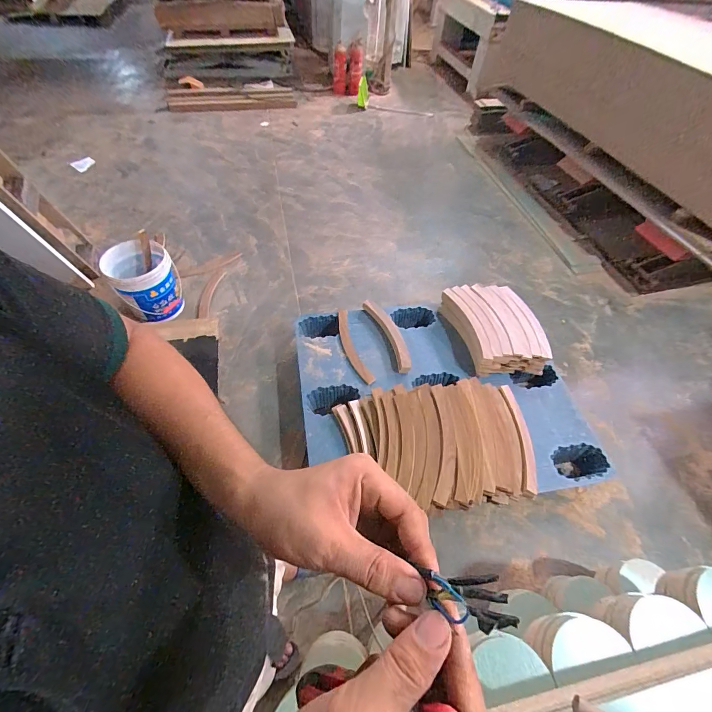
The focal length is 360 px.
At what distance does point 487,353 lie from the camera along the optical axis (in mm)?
1594

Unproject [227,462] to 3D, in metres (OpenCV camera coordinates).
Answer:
(-0.104, 0.086, 0.288)

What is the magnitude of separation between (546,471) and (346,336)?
1029 mm

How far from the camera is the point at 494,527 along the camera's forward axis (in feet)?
4.482

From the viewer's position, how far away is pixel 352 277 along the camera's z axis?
2.215 meters

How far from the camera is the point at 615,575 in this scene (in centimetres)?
114.5

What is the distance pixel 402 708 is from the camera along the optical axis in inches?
7.22

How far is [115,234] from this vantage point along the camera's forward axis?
2246 mm

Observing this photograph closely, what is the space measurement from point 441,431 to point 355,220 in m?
1.916

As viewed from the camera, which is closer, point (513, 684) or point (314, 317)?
point (513, 684)

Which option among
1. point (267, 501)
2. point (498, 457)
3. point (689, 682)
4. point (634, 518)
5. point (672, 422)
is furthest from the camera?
point (672, 422)

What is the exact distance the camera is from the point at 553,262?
2386 millimetres

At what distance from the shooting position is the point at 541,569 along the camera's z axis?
1.341m

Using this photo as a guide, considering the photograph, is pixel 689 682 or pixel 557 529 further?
pixel 557 529

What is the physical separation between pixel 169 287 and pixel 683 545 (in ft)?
8.105

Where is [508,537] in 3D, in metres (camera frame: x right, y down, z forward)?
(0.570, 0.679, 1.358)

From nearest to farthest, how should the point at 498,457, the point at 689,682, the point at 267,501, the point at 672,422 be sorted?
the point at 267,501 → the point at 689,682 → the point at 498,457 → the point at 672,422

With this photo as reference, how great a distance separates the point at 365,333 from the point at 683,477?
1.561m

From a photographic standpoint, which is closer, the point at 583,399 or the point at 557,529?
the point at 557,529

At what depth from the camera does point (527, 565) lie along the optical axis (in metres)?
1.336

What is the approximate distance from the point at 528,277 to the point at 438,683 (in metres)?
2.454

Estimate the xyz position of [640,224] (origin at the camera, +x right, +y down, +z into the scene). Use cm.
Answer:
(179.5, -83.2, 225.3)

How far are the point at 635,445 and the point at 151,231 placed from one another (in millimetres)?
3010
